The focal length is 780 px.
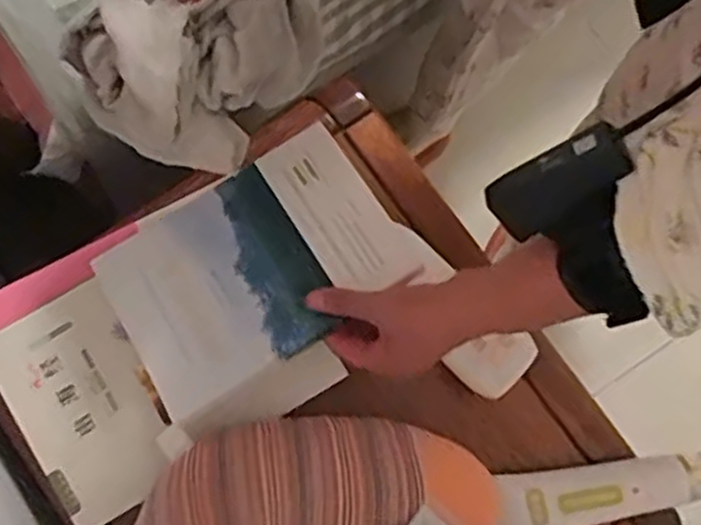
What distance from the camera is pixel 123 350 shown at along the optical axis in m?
0.59

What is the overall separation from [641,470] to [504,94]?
2.271ft

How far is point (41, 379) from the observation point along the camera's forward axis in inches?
22.45

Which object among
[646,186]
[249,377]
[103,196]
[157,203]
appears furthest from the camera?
[103,196]

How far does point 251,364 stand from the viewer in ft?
1.79

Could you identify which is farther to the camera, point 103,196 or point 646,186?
point 103,196

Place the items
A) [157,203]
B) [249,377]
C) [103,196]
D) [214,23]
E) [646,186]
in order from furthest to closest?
[103,196], [157,203], [249,377], [214,23], [646,186]

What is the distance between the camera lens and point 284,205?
576mm

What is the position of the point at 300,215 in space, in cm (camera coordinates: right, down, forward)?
(-3.7, -3.5, 57.2)

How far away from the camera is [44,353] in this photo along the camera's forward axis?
0.57m

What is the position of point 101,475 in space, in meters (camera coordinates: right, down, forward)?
(-0.189, 0.162, 0.570)

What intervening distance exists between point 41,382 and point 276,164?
24.5 centimetres

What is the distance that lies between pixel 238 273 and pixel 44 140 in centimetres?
27.6

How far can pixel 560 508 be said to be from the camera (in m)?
0.62

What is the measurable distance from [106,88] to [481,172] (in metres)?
0.82

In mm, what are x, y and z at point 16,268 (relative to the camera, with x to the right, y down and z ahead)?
(-319, 5, 712)

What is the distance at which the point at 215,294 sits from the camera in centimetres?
56.1

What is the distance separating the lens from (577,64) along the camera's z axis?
117.0cm

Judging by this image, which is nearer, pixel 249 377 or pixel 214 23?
pixel 214 23

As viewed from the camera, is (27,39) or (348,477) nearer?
(348,477)

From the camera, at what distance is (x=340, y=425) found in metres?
0.59

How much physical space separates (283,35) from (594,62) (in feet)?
2.70

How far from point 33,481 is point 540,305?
533mm
